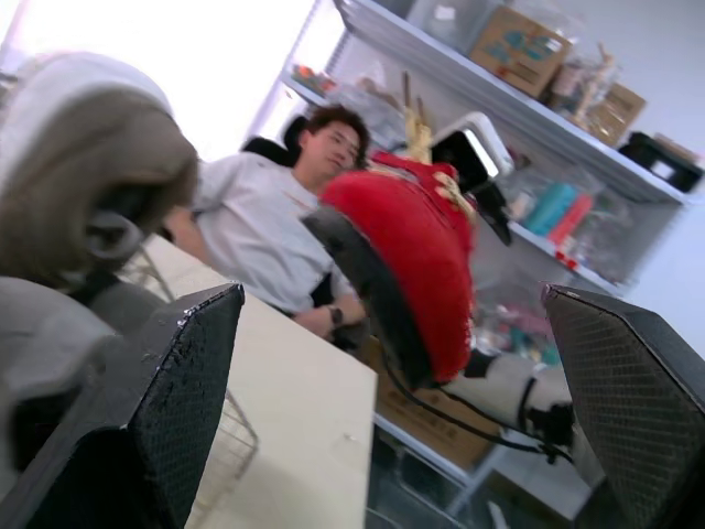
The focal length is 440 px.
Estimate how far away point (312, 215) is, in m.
0.210
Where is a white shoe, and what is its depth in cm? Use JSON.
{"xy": [96, 157], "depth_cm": 21.2}
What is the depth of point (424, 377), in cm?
19.8
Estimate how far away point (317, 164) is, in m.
1.258
